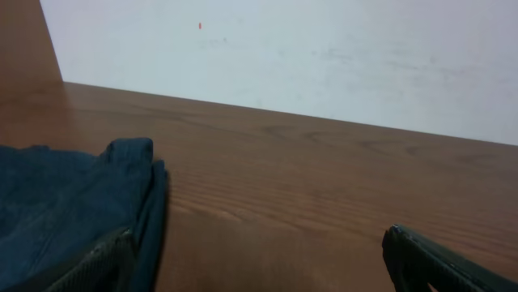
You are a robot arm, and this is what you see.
The forward distance from the fingertips along the tool axis to the blue cloth at column 76, row 195 is 0.148 metres.
Relative to the gripper, the blue cloth at column 76, row 195 is on the left.
